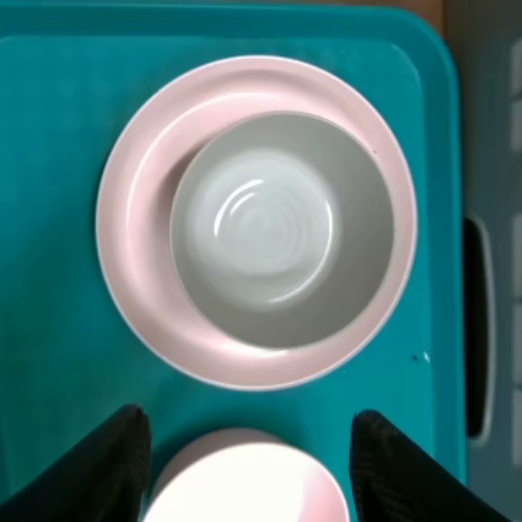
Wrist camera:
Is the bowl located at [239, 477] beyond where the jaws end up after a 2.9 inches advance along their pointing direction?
Yes.
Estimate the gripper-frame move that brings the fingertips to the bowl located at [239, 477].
Left 0.2 inches, down 6.0 inches, forward 4.5 inches.
